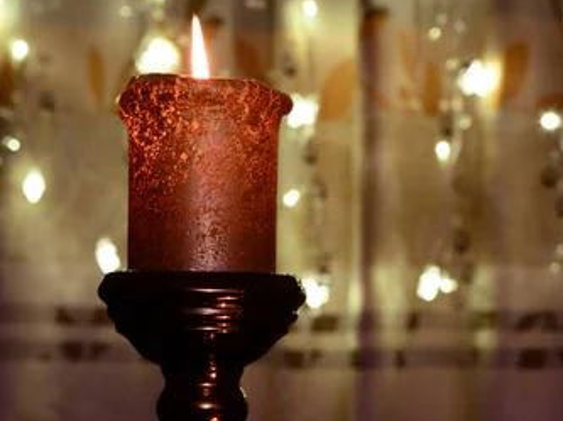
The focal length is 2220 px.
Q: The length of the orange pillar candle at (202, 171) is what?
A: 7.7 cm
